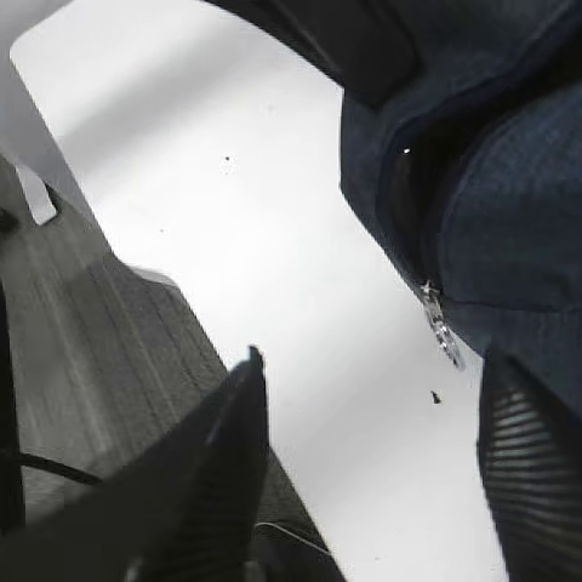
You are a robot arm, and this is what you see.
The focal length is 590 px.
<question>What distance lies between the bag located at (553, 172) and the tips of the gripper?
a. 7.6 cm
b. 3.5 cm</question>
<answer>a. 7.6 cm</answer>
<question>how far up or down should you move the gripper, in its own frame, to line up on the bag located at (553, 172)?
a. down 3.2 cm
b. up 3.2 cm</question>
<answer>b. up 3.2 cm</answer>
